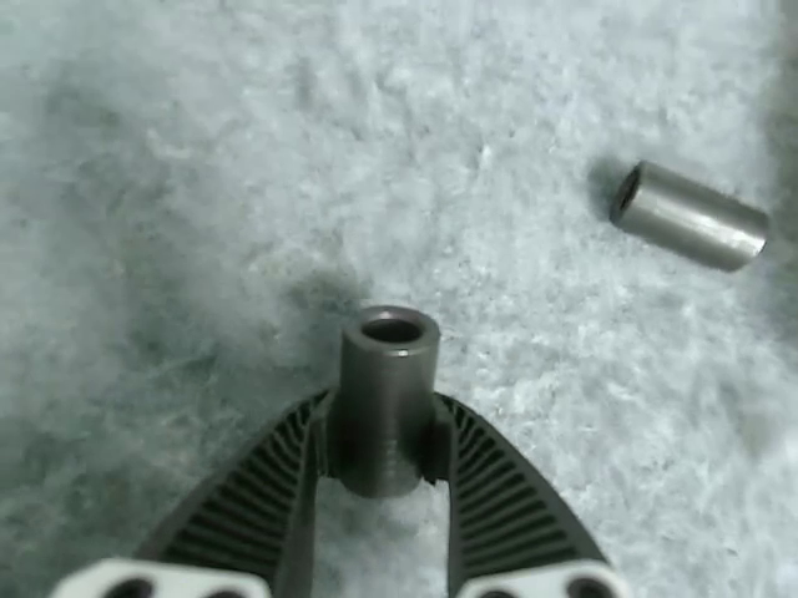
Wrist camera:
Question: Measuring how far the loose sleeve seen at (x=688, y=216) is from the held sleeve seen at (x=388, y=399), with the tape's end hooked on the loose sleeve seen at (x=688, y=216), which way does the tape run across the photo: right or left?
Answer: Left.

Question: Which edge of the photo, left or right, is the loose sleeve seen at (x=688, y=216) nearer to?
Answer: Right.

